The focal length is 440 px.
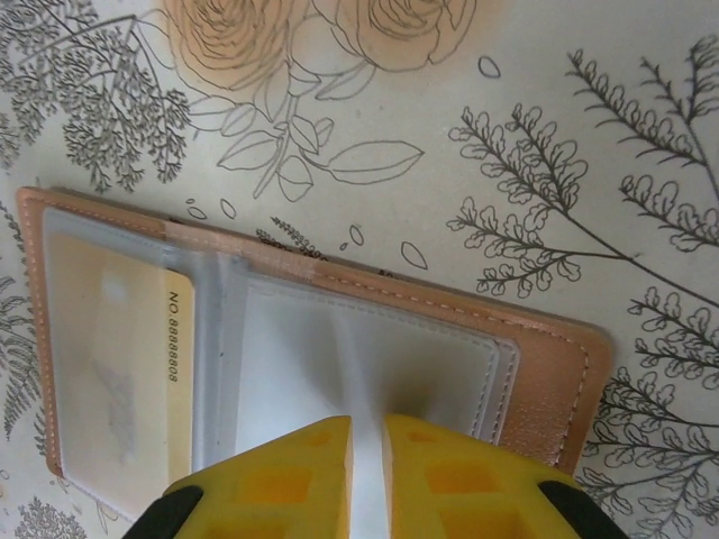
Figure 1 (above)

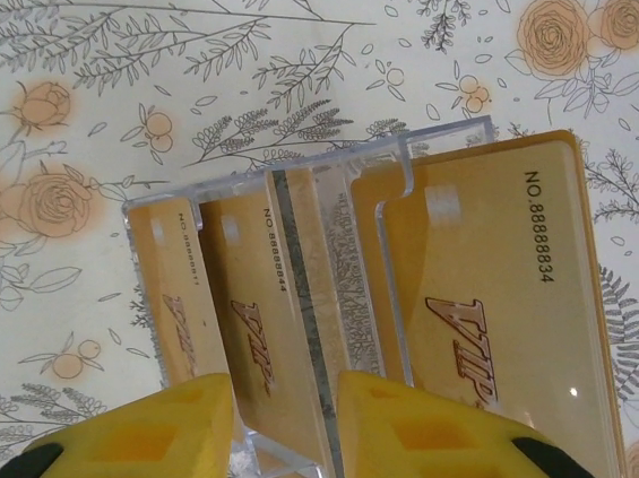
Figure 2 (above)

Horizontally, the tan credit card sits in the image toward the right.
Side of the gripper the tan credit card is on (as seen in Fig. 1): left
